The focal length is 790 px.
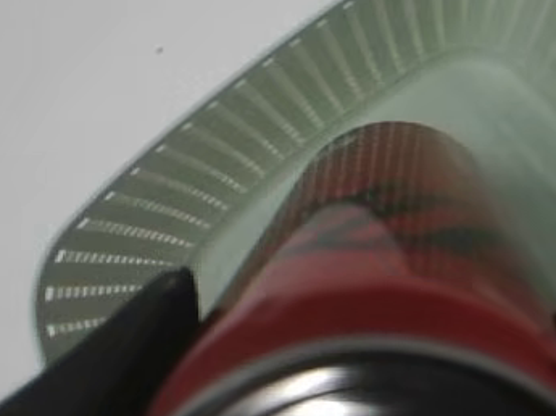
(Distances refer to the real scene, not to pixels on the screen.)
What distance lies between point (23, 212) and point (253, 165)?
0.380 feet

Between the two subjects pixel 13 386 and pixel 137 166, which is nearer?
pixel 137 166

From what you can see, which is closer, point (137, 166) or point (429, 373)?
point (429, 373)

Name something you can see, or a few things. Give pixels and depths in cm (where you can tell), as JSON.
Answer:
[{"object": "can", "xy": [394, 228]}, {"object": "basket", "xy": [178, 197], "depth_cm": 28.3}]

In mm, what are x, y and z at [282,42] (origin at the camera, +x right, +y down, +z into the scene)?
(1, -53, 254)

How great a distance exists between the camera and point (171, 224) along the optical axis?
29.0 centimetres

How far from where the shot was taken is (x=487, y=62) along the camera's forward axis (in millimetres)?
299

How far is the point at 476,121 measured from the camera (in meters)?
0.30

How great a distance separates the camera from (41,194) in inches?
14.23

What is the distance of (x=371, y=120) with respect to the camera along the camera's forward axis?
0.32 m

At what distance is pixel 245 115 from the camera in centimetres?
27.6

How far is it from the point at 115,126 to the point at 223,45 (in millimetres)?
60

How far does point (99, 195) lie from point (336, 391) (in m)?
0.19

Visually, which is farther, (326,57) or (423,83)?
(423,83)

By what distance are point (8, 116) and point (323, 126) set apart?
14.9 cm

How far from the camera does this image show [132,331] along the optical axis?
103mm

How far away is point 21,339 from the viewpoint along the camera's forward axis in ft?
1.16

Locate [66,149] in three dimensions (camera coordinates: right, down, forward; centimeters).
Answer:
(-9.2, -2.7, 36.4)
